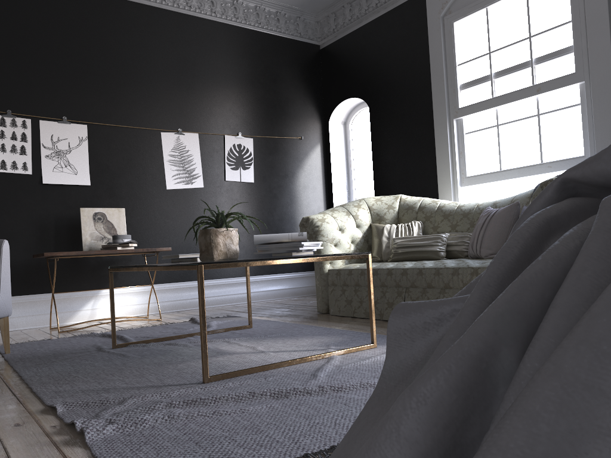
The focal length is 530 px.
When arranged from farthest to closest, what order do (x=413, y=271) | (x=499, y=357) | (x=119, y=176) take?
(x=119, y=176)
(x=413, y=271)
(x=499, y=357)

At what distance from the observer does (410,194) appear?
625 cm

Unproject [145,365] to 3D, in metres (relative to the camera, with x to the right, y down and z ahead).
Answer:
(-0.89, 0.70, 2.95)

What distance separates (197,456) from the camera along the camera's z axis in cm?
154

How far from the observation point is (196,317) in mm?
5285

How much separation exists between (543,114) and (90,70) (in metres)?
4.59

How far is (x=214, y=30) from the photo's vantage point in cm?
655

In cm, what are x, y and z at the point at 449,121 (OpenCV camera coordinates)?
(153, -126, 563)

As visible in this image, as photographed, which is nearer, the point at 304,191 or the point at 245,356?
the point at 245,356

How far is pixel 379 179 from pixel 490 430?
6.30 meters

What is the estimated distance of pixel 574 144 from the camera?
4.65 meters

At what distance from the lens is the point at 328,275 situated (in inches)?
193

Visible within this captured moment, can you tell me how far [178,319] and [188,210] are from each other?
1546 millimetres

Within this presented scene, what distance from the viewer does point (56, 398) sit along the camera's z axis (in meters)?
2.32

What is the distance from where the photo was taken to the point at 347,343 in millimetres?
3265

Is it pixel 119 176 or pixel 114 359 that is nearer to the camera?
pixel 114 359

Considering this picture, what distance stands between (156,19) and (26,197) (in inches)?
99.7

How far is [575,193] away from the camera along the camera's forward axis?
774 mm

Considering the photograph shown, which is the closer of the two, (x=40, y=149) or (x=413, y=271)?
(x=413, y=271)

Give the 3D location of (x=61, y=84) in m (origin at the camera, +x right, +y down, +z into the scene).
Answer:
(-2.52, -1.60, 5.46)

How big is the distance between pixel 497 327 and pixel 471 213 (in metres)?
4.50

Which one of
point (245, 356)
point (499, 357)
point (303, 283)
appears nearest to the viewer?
point (499, 357)

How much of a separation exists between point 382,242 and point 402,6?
10.1 feet
